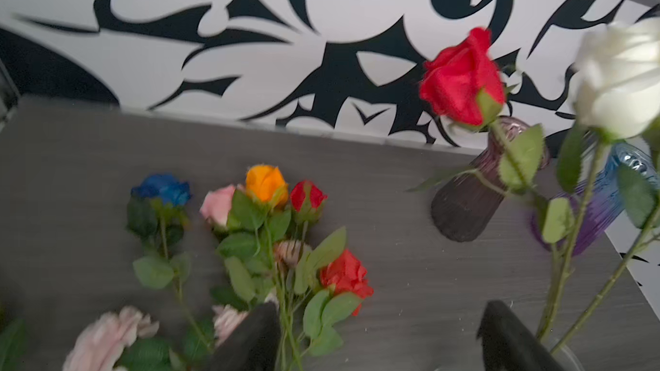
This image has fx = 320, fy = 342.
1. After the wrist spins the camera half a turn around its viewing axis, where would the red bloom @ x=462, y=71 be relative to the white rose @ x=629, y=63: left or right?
Right.
2. If the robot pushed the white rose @ x=629, y=63 sideways toward the red bloom, would it push to the right or left, as seen by the camera?
Left.
